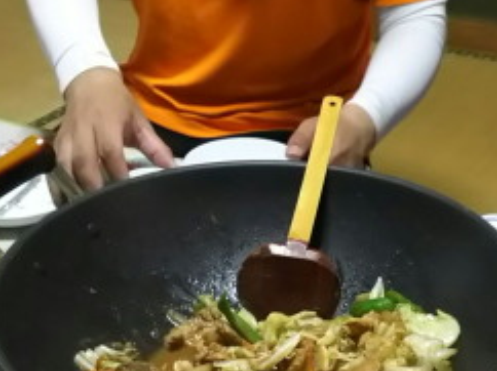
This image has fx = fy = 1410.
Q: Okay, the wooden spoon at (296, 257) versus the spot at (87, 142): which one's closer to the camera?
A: The wooden spoon at (296, 257)
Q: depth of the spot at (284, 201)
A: About 94.7 cm
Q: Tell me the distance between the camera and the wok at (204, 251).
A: About 94.6 cm
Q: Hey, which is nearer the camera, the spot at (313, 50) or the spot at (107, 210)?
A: The spot at (107, 210)
